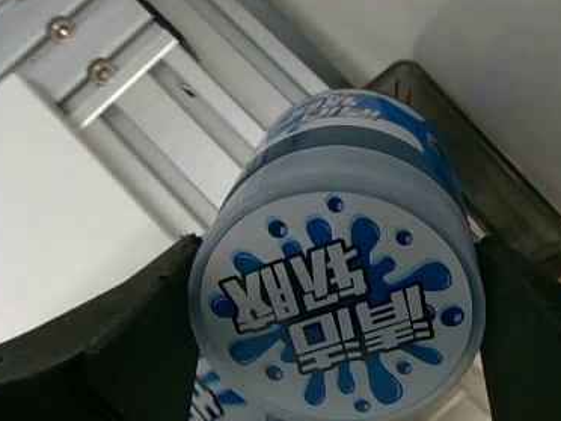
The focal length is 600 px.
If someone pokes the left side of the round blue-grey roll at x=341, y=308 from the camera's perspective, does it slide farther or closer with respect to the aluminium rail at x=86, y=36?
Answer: farther
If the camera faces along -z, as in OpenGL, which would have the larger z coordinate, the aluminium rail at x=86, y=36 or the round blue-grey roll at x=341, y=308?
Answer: the round blue-grey roll
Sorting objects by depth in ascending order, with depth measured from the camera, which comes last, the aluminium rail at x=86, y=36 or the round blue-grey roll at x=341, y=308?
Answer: the aluminium rail
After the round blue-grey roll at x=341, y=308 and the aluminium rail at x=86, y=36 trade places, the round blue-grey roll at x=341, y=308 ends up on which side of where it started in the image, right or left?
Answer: left
